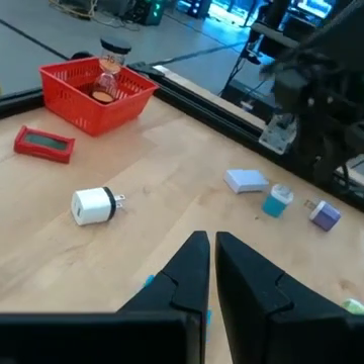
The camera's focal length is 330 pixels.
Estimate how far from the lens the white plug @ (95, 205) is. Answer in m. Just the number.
0.308
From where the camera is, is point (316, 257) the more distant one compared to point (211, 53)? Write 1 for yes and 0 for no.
0
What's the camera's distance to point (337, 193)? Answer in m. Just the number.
0.567
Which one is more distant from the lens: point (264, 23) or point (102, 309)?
point (264, 23)
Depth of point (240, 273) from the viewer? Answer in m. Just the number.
0.076
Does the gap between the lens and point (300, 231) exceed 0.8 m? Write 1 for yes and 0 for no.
0
